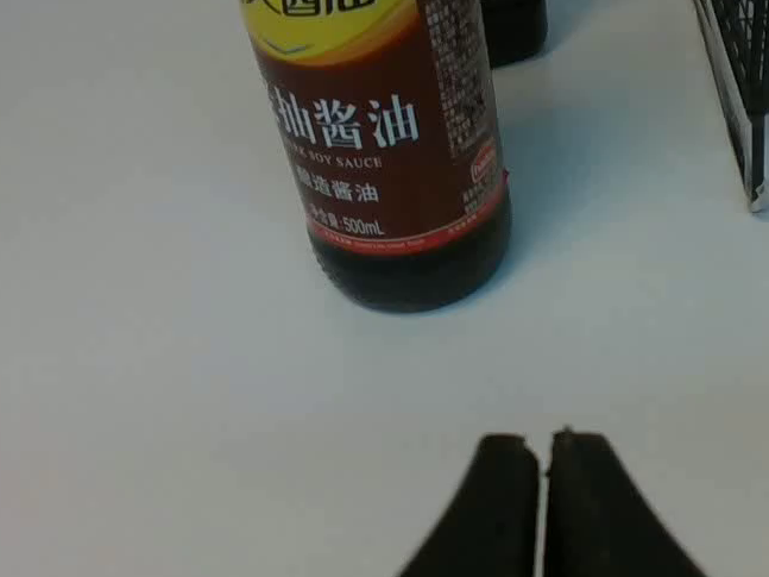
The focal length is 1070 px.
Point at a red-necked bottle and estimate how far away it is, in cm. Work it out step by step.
Location: (383, 77)
Opposite edges: (259, 70), (480, 6)
Size in the image = sqrt((480 - 259)**2 + (70 - 6)**2) = 230 px
Actual size ~ 6.3 cm
Depth = focal length * actual size / size in the image = 1070 * 6.3 / 230 = 29.3 cm
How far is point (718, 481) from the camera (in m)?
0.286
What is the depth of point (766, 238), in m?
0.351
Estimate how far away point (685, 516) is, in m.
0.279
